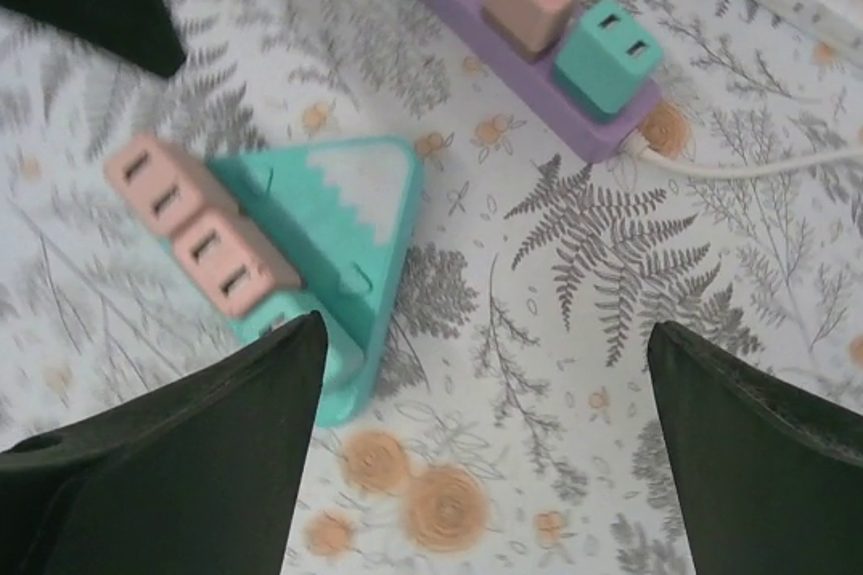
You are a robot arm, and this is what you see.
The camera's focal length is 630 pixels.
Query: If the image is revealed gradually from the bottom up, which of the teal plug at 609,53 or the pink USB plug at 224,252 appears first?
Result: The pink USB plug
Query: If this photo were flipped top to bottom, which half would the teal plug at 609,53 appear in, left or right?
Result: Right
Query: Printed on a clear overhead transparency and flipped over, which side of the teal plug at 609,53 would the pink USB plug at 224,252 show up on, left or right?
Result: Right
